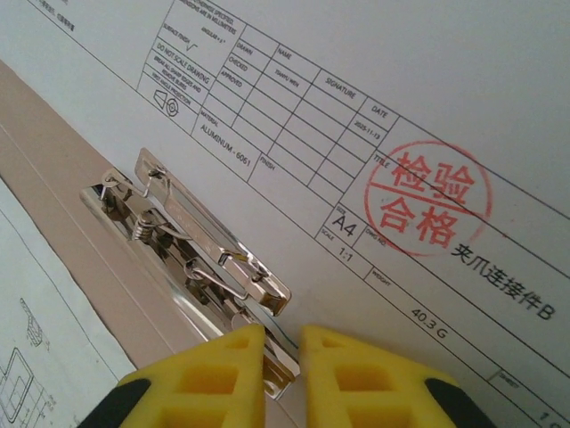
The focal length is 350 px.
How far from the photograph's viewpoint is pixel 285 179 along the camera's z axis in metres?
0.086

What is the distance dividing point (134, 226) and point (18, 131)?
7.5 cm

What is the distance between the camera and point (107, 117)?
0.115 metres

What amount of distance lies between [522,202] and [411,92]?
0.098ft

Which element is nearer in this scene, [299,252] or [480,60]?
[480,60]

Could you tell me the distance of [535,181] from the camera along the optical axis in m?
0.063

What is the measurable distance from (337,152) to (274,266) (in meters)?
0.033

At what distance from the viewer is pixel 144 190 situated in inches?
4.37

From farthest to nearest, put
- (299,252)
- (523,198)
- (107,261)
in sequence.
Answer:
1. (107,261)
2. (299,252)
3. (523,198)

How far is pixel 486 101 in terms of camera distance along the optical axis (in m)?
0.065

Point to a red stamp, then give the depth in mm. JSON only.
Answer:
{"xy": [427, 192], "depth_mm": 71}

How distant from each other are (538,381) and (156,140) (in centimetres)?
11.0

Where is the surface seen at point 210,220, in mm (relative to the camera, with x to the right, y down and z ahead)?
(-22, 3, 99)

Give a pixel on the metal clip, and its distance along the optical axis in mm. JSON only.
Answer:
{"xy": [191, 245], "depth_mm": 106}

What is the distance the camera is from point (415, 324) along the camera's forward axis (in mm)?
75

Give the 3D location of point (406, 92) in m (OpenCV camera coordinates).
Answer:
(0.024, -0.024, 0.071)

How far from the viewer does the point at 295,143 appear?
0.084m

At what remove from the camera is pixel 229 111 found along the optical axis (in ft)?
0.301

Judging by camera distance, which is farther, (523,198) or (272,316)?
(272,316)
